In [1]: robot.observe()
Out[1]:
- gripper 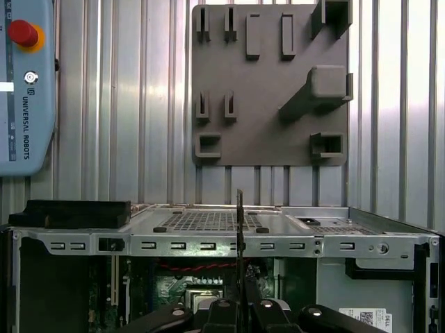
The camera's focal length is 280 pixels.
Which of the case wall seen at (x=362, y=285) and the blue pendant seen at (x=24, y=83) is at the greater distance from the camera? The blue pendant, I'd say.
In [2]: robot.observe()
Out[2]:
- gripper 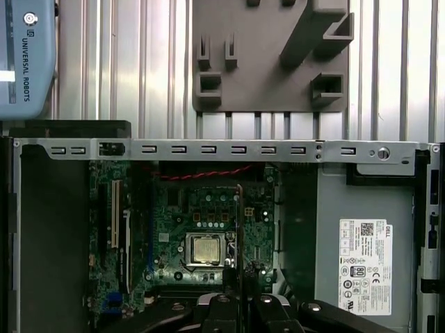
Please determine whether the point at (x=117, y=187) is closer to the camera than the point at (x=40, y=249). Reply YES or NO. NO
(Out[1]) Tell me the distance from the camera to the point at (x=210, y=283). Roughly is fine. 14 inches from the camera.
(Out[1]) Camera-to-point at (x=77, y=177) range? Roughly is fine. Close to 15 inches.
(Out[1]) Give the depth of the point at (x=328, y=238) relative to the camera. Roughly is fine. 8 inches, roughly.
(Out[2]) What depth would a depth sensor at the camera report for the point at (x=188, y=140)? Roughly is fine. Approximately 8 inches.
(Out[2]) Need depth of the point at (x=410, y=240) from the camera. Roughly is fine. 9 inches or so.
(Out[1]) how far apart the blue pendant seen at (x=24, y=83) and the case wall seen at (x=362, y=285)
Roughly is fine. It comes to 17 inches.
